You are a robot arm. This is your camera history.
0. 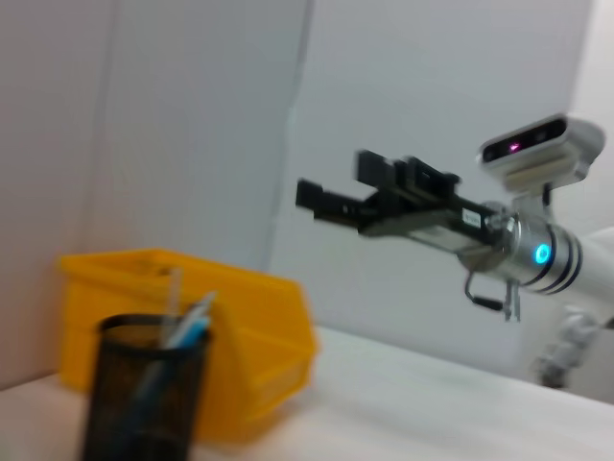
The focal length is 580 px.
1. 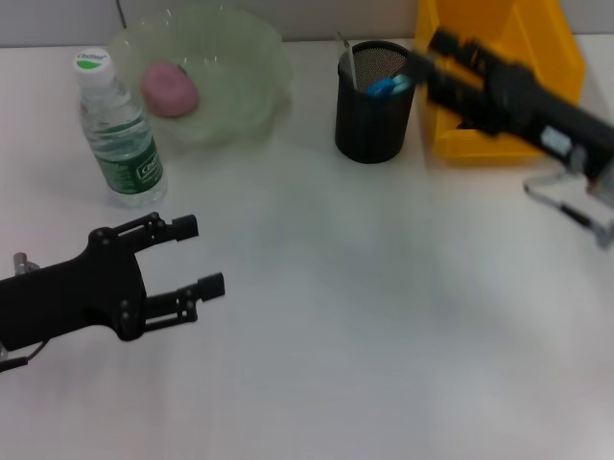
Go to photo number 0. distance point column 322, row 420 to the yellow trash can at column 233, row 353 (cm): 15.2
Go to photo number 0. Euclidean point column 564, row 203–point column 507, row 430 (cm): 186.1
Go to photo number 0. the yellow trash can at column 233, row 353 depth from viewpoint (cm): 46.5
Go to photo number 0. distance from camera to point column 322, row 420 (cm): 56.7
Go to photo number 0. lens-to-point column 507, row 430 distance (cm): 61.7
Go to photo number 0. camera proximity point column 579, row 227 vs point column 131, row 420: point column 131, row 420
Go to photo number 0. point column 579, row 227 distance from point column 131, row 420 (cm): 220.7
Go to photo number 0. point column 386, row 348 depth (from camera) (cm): 85.6
